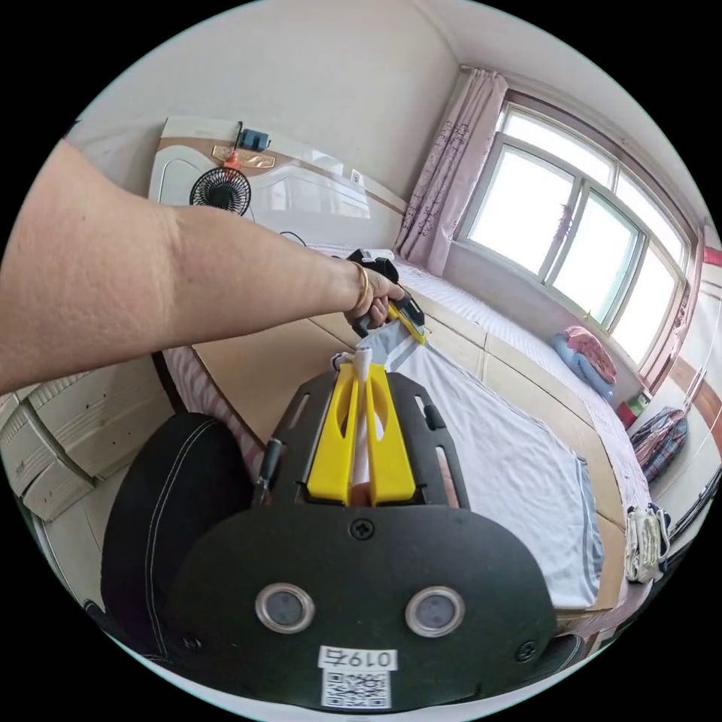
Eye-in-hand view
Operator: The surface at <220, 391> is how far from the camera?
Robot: 0.43 m
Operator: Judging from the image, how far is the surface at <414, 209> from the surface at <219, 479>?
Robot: 3.63 m
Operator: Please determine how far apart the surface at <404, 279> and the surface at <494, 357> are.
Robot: 1.23 m
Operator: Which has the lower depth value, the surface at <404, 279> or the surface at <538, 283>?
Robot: the surface at <404, 279>
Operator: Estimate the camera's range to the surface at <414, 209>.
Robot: 2.60 m
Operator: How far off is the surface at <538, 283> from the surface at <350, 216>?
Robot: 2.78 m
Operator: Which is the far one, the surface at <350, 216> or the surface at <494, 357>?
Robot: the surface at <350, 216>
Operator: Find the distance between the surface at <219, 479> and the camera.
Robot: 0.33 m
